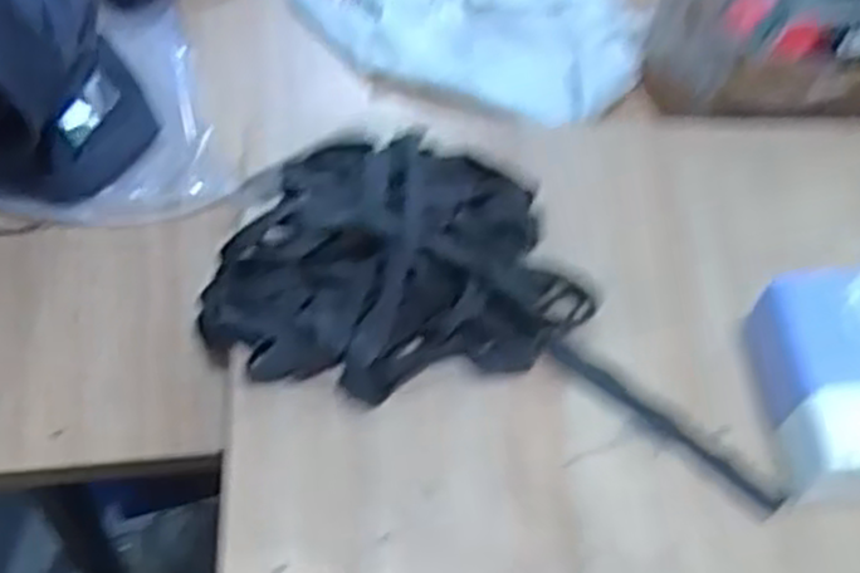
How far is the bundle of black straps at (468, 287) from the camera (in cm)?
55.7
